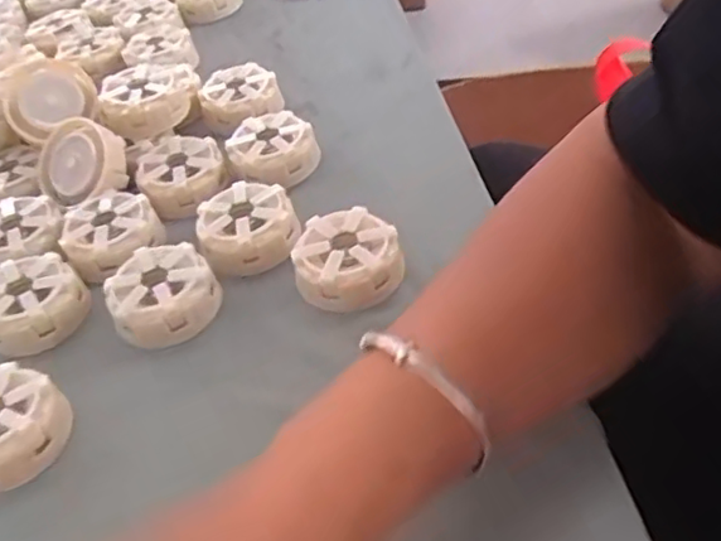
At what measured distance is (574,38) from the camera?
190.4 centimetres

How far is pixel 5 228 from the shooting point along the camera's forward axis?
1.523ft

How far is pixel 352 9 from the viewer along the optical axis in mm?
670

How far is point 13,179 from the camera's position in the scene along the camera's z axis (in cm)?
50.2

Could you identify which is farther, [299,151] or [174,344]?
[299,151]

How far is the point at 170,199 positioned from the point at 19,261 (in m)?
0.100

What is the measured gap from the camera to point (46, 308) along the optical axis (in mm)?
416

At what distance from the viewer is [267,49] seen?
0.643 m

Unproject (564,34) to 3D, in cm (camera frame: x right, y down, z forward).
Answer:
(52.3, -60.7, 190.0)

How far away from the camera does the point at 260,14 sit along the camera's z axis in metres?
0.679

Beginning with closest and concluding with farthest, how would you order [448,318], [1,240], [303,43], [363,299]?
[448,318], [363,299], [1,240], [303,43]

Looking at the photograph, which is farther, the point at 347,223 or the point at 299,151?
the point at 299,151

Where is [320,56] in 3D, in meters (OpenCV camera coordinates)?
(-0.034, -0.182, 0.621)

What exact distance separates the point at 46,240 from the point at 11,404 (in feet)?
0.430

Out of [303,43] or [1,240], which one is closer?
[1,240]

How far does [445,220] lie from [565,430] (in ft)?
0.644

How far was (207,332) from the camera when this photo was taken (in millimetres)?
424

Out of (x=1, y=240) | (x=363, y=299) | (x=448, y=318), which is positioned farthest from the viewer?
(x=1, y=240)

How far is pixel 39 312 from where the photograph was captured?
0.414m

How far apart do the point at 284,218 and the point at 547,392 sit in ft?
0.627

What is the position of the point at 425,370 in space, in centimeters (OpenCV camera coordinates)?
(2.5, 3.9, 28.8)

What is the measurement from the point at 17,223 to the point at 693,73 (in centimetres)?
39.5

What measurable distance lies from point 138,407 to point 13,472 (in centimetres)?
6.5
